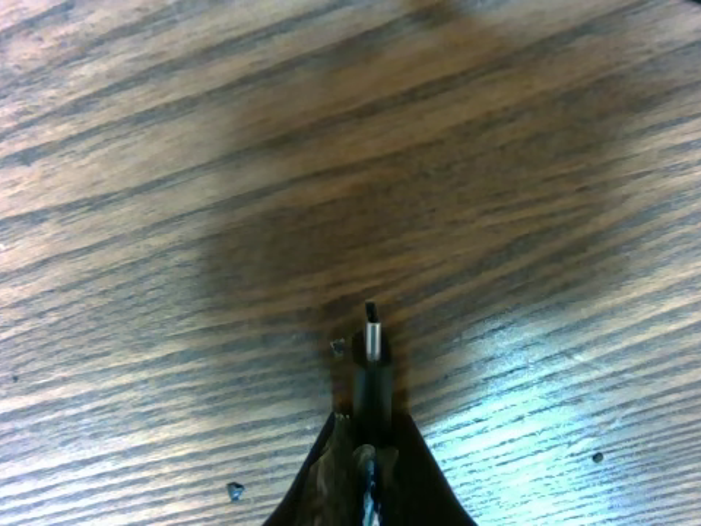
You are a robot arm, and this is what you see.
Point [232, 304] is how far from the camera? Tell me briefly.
Approximately 3.6 inches.
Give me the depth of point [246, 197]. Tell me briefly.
3.2 inches, roughly.
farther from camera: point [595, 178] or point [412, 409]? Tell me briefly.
Point [412, 409] is farther.
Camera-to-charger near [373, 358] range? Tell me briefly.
About 3.5 inches from the camera.
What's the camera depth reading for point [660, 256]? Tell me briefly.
About 3.0 inches.
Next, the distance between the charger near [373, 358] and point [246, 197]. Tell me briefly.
My estimate is 1.5 inches.
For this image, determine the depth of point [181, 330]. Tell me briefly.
I'd estimate 3.7 inches.
